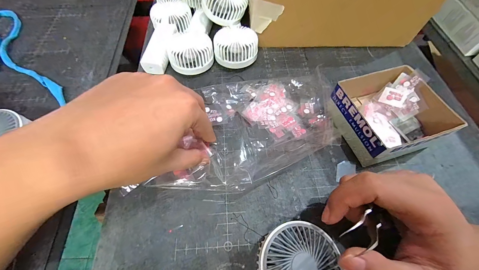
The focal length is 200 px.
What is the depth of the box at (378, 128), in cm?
24.4
